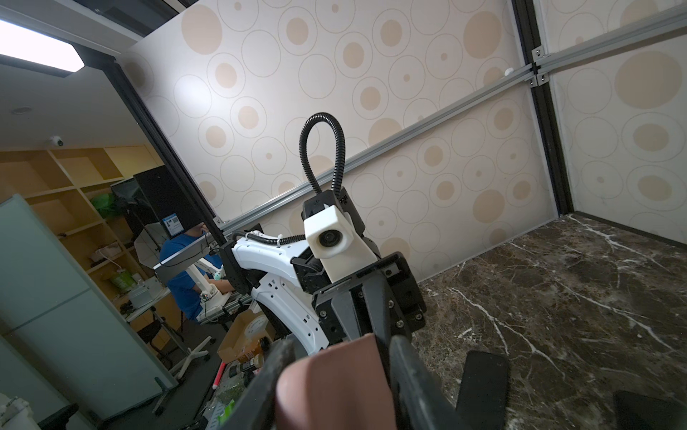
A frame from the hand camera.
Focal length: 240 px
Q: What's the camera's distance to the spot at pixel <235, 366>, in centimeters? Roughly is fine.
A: roughly 78 cm
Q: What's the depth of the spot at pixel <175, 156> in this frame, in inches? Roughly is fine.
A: roughly 28 in
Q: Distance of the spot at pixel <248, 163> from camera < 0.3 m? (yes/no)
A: no
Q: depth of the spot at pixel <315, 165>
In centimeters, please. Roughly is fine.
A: roughly 73 cm
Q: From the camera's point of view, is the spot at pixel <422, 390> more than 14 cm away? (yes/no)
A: no
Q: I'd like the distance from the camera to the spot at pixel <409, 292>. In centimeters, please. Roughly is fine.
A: roughly 23 cm
